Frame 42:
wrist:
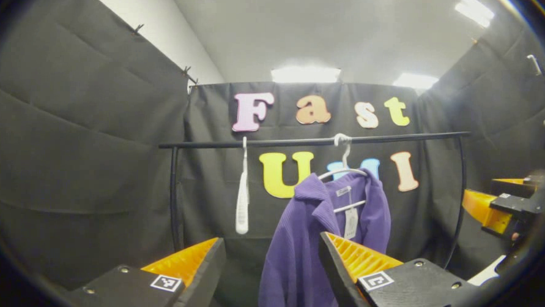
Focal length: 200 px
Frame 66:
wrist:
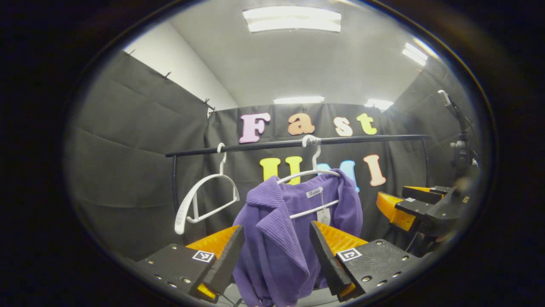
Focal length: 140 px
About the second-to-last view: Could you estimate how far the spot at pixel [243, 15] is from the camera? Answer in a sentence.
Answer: I'd say 6 ft.
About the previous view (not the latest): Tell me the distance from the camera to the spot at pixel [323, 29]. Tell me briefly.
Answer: About 6 ft.
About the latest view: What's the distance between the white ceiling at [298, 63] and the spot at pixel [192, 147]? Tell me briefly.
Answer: ~7 ft
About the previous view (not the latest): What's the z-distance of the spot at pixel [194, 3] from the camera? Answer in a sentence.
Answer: That's 5 ft.
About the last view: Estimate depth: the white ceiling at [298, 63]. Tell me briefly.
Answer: About 6 ft.
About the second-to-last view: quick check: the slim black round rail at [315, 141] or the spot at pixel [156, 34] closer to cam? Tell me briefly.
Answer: Closer: the slim black round rail at [315, 141]
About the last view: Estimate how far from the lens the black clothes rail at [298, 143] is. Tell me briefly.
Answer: Estimated at 1 ft.
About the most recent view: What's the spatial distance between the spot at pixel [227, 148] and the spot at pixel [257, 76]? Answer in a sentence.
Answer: My estimate is 8 ft.
